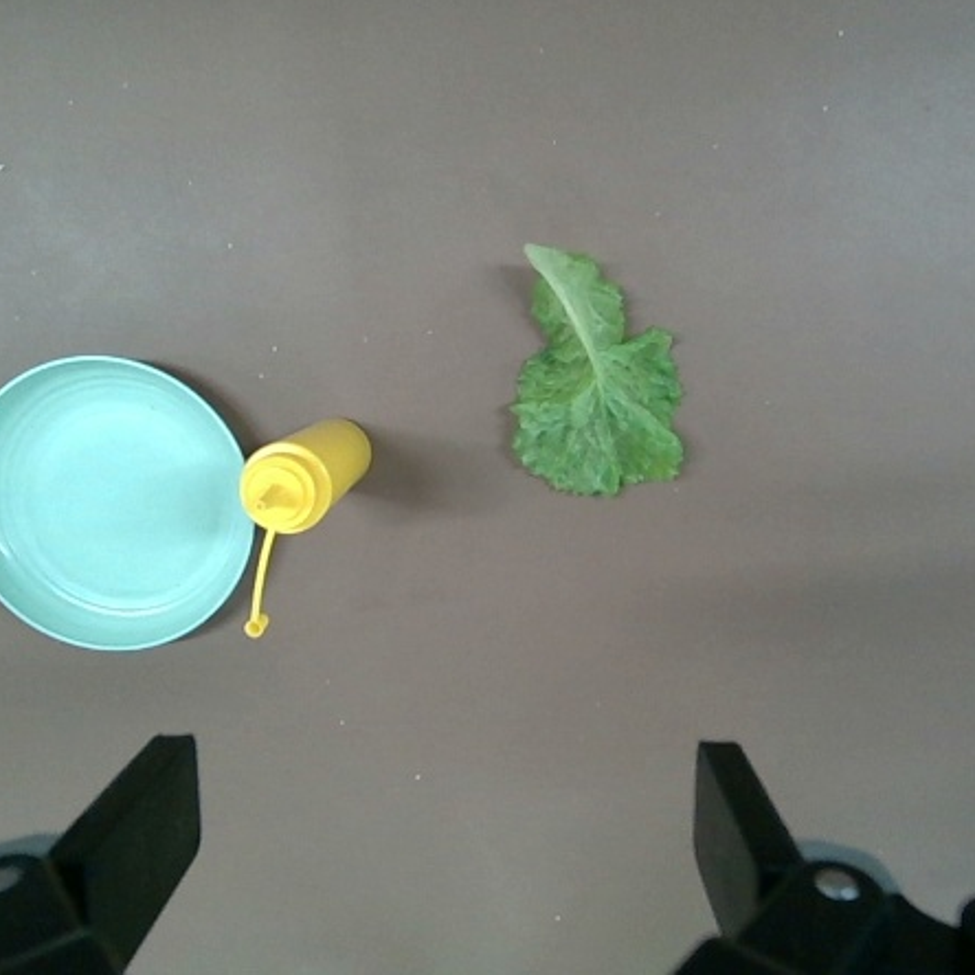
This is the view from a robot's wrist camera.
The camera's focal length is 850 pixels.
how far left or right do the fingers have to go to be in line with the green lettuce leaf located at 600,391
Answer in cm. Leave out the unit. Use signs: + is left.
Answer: -7
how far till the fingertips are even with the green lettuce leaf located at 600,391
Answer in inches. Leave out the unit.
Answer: 15
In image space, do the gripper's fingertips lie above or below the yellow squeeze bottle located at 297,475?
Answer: below
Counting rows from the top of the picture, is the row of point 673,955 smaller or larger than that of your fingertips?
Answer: larger
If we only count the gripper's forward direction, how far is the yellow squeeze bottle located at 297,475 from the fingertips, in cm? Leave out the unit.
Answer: 26
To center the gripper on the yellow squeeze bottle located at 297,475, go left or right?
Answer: left
